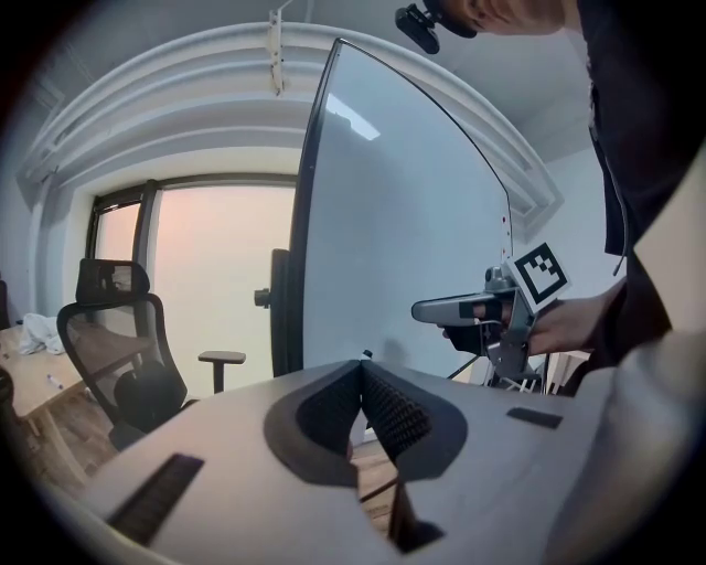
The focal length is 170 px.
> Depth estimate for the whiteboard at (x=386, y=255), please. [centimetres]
The whiteboard at (x=386, y=255) appears at a camera distance of 27.5 centimetres.
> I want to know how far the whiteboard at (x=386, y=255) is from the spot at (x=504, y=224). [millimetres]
Going straight from the whiteboard at (x=386, y=255) to the spot at (x=504, y=224) covers 883 millimetres.
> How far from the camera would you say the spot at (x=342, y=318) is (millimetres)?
The camera sees the spot at (x=342, y=318) at a depth of 236 millimetres.
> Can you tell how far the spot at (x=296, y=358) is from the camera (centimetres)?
The camera is separated from the spot at (x=296, y=358) by 19.3 centimetres.
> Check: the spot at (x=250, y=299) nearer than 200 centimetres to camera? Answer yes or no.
yes
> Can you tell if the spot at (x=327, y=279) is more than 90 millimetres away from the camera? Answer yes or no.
yes
